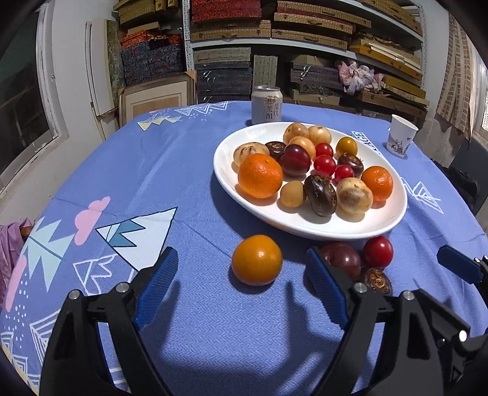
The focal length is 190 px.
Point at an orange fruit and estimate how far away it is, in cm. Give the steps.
Position in the image: (260, 175)
Endpoints: (243, 161), (277, 191)
Size in the image = sqrt((277 - 243)^2 + (191 - 161)^2) = 45 px
Real size ≈ 4.5 cm
Distance = focal length * real size / size in the image = 190 * 4.5 / 45 = 19.0 cm
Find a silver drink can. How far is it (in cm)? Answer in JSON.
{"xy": [267, 99], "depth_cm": 32.6}
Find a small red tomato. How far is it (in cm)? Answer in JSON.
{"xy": [324, 164], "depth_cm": 21.8}
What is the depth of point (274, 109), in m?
0.340
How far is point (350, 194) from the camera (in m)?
0.165
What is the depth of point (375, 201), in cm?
18.1
